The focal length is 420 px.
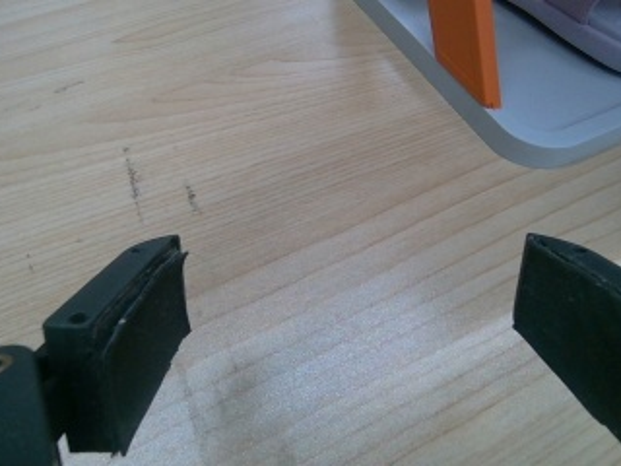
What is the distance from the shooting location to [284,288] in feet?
0.484

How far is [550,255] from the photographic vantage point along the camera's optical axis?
85 mm

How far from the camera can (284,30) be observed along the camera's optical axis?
22.3 centimetres

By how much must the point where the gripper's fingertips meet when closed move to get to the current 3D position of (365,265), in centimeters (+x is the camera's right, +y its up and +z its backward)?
(1.2, -0.4, -3.8)

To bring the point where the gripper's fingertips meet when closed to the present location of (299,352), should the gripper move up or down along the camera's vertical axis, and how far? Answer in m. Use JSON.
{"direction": "down", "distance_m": 0.031}

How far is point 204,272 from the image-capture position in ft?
0.497

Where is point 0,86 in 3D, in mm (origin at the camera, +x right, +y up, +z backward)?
(-155, 73, -207)

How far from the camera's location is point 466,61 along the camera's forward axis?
0.561ft

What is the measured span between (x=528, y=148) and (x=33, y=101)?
0.734 ft

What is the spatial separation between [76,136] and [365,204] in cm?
13.3

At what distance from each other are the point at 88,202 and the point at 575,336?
0.169 m

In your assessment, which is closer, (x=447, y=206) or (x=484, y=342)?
(x=484, y=342)

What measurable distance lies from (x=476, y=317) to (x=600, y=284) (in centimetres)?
7.0

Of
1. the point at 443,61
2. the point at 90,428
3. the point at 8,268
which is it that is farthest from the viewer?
the point at 443,61

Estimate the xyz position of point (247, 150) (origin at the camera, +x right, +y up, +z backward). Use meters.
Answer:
(-0.027, 0.035, -0.181)

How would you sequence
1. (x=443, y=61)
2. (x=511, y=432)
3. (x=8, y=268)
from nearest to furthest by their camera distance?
(x=511, y=432) < (x=8, y=268) < (x=443, y=61)

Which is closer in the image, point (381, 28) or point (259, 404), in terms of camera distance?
point (259, 404)

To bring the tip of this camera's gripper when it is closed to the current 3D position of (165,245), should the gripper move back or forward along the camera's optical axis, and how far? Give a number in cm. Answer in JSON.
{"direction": "back", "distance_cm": 2.5}

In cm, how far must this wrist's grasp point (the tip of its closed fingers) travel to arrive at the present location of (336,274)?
3.7

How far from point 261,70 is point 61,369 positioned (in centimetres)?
17.6

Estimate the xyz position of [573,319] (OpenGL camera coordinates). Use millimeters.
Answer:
(49, -16, -79)

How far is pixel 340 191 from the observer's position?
0.552 ft

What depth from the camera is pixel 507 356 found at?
0.134m

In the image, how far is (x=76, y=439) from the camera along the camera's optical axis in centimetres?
6.7

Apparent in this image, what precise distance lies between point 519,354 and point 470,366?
0.016m

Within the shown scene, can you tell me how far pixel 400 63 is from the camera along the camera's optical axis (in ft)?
0.678
